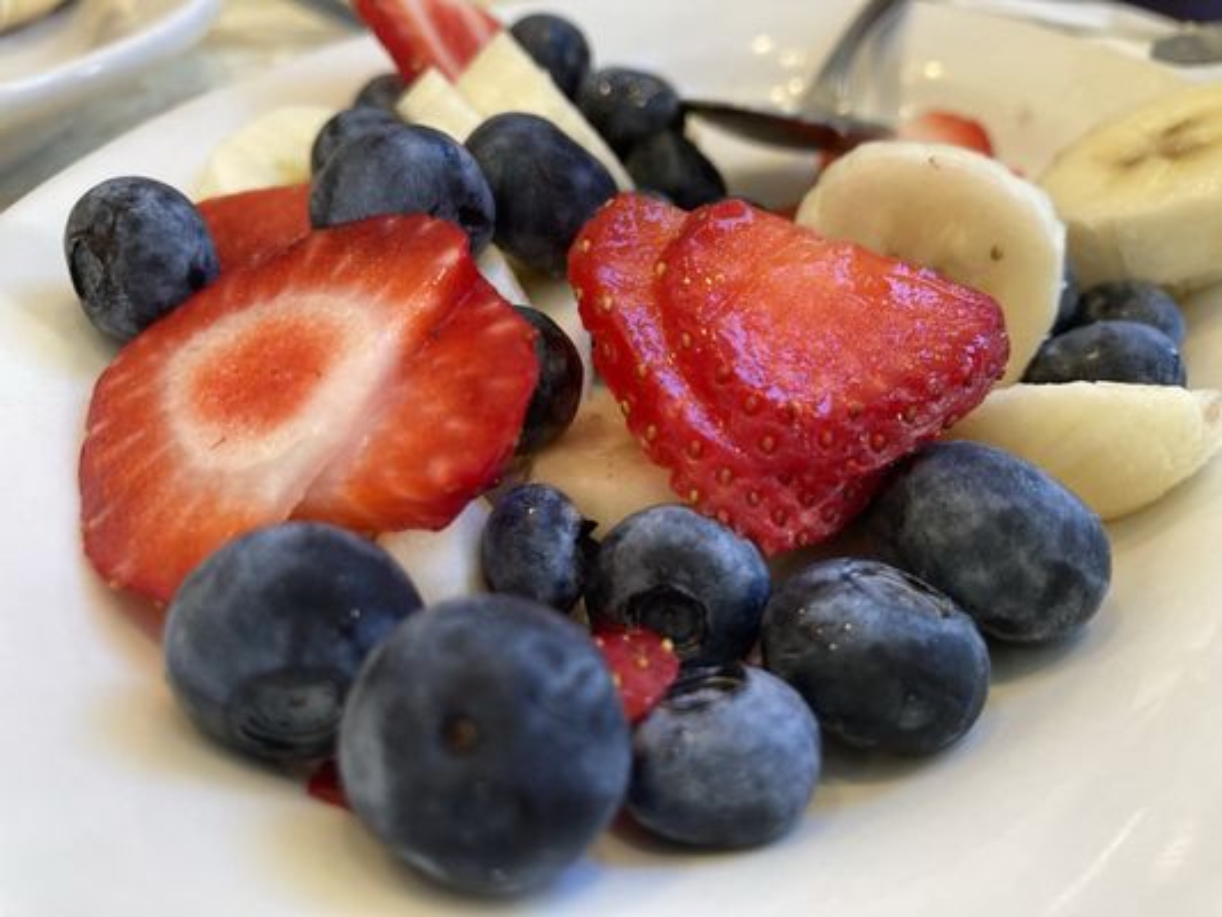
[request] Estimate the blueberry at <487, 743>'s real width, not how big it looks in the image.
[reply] About 1.7cm
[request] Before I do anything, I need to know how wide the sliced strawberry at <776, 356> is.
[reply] About 3.1cm
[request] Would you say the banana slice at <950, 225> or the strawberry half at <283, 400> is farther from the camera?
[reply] The banana slice
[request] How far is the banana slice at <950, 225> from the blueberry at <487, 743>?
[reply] About 8.3cm
